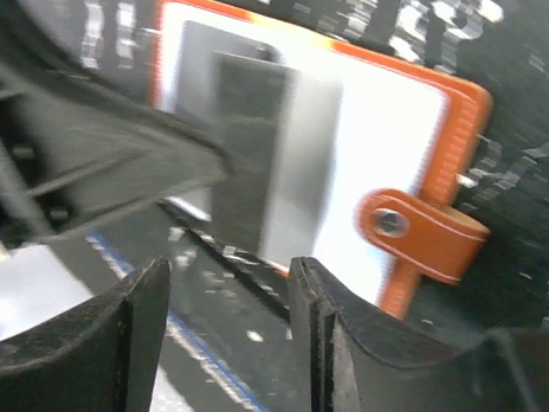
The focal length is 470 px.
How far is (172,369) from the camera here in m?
0.31

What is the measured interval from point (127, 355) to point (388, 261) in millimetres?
110

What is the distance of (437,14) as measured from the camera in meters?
0.15

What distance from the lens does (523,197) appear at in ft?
0.48

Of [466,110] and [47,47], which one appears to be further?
[47,47]

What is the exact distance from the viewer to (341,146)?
173mm

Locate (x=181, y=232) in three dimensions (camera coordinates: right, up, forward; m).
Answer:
(-0.055, -0.016, 0.273)

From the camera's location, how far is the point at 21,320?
52.5cm

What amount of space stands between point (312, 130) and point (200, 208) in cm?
9.6

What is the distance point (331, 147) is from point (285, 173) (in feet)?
0.08

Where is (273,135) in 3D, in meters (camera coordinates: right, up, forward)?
(0.000, 0.028, 0.186)

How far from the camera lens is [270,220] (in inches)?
7.94

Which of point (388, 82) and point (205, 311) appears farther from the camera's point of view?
point (205, 311)

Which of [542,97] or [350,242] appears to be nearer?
[542,97]

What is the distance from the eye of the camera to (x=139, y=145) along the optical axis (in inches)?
7.27

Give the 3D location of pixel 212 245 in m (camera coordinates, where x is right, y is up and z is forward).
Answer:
(-0.035, -0.022, 0.257)

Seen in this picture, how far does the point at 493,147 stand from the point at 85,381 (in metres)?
0.13

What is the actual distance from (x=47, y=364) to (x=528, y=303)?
0.15 metres

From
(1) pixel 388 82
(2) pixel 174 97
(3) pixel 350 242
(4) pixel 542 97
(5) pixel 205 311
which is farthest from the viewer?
(5) pixel 205 311

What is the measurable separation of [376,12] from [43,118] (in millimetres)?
130

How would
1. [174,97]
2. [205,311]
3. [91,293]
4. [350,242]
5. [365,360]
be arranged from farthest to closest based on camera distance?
[91,293], [205,311], [174,97], [350,242], [365,360]

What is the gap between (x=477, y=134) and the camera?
0.15m

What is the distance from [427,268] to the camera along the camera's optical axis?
0.520 ft
